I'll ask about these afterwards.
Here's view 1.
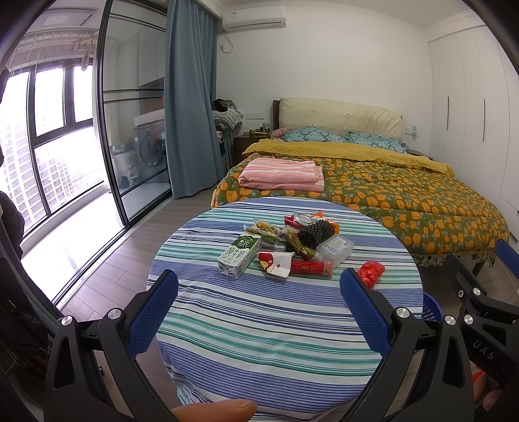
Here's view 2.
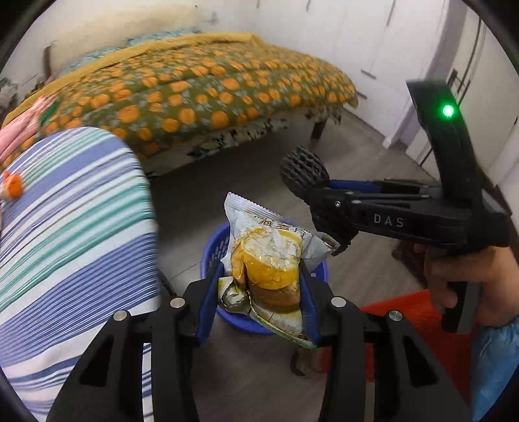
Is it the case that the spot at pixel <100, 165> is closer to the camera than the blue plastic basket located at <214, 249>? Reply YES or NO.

YES.

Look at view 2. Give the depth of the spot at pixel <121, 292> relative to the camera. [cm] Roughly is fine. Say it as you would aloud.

Twelve centimetres.

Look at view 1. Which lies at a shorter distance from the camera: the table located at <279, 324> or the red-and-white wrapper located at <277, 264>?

The table.

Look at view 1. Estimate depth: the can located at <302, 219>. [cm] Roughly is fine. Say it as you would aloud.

Fifty centimetres.

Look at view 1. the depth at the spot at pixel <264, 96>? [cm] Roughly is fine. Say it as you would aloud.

Two hundred thirty-one centimetres.

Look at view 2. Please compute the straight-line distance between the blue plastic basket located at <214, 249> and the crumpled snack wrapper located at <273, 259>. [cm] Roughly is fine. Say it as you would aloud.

Thirty-two centimetres.

